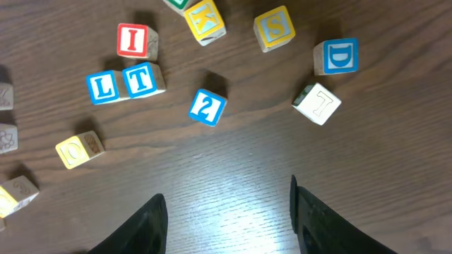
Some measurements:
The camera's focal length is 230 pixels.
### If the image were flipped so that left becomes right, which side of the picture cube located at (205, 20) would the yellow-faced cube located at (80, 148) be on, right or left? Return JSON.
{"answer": "right"}

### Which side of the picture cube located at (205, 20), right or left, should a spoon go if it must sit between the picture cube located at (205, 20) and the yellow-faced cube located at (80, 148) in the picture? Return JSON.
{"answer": "left"}

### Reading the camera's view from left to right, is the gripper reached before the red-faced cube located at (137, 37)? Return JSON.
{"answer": "no"}

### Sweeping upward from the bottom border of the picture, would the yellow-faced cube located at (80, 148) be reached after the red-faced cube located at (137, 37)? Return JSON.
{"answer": "no"}

